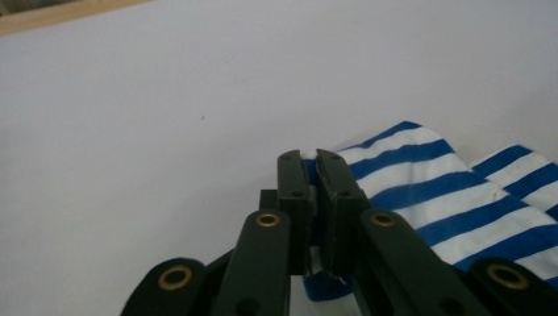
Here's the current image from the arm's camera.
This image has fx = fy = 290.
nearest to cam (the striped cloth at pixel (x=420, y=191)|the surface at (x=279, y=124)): The striped cloth at pixel (x=420, y=191).
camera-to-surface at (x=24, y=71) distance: 234 millimeters.
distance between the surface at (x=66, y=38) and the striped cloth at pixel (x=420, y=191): 325 millimeters.
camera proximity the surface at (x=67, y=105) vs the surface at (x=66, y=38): The surface at (x=67, y=105).
